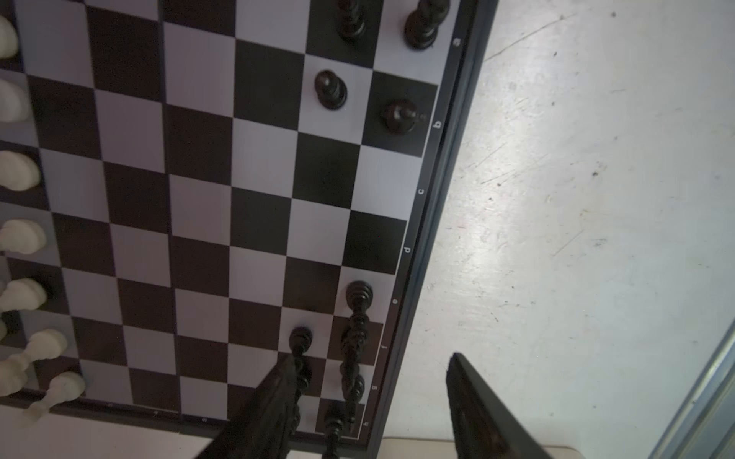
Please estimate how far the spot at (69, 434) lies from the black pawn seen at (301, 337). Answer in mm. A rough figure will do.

220 mm

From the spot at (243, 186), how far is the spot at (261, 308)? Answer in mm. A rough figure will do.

60 mm

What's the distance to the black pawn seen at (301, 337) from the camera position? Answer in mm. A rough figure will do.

134 mm

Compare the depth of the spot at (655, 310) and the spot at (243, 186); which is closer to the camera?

the spot at (243, 186)

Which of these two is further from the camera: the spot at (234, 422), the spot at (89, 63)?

the spot at (89, 63)

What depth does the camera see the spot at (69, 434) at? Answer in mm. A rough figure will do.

193 mm

